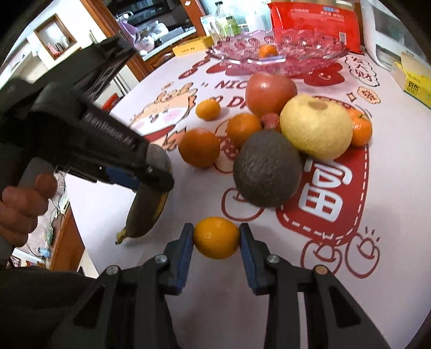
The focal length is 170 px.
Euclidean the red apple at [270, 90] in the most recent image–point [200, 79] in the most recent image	9.6 inches.
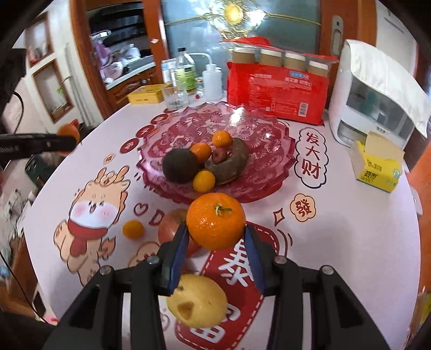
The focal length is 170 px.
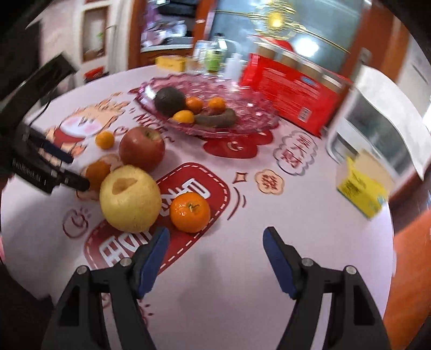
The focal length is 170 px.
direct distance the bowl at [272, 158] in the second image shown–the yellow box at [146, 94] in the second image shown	21.6 inches.
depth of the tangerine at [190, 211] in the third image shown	6.4 inches.
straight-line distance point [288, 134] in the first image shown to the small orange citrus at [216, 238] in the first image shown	4.2 inches.
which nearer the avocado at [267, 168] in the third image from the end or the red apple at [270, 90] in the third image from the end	The avocado.
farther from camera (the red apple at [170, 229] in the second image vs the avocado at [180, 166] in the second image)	The avocado.
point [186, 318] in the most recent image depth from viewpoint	4.9 inches.
